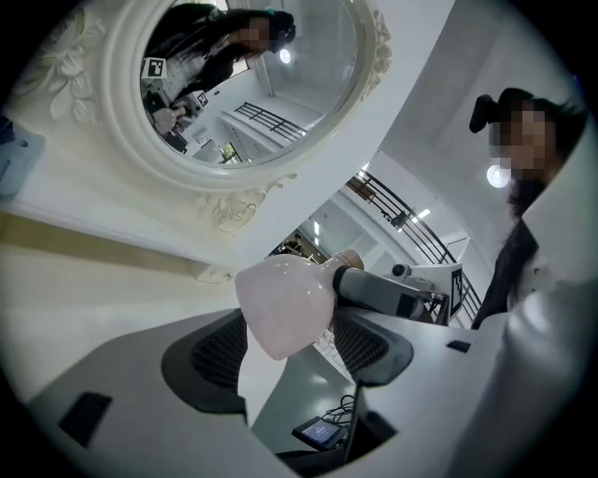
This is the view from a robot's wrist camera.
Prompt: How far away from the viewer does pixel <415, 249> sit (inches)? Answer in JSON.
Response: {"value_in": 97.3}

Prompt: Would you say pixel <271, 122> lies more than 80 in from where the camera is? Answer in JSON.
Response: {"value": true}

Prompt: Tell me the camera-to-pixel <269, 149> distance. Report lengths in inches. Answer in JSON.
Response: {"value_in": 143.9}

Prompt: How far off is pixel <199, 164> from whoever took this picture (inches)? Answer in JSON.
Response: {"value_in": 9.2}

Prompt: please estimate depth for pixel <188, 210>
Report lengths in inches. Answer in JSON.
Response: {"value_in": 10.7}

